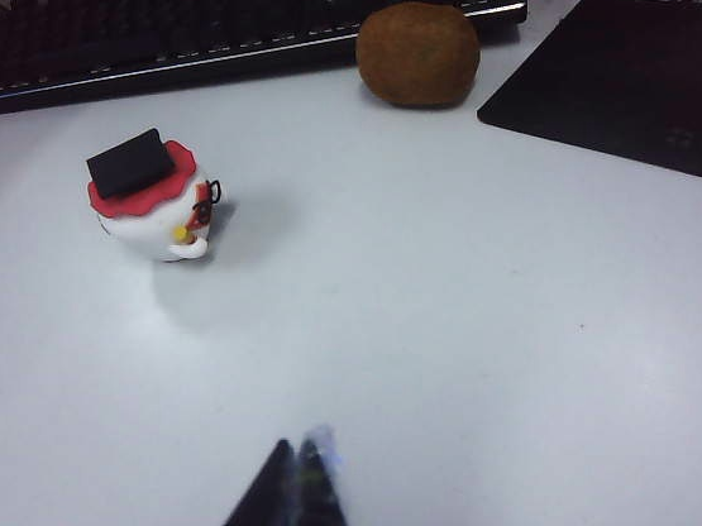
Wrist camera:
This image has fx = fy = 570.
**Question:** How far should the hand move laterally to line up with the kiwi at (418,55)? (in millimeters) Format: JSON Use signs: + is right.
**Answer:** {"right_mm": 41}

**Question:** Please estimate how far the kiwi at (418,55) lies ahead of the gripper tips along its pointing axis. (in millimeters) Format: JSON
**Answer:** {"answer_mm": 253}

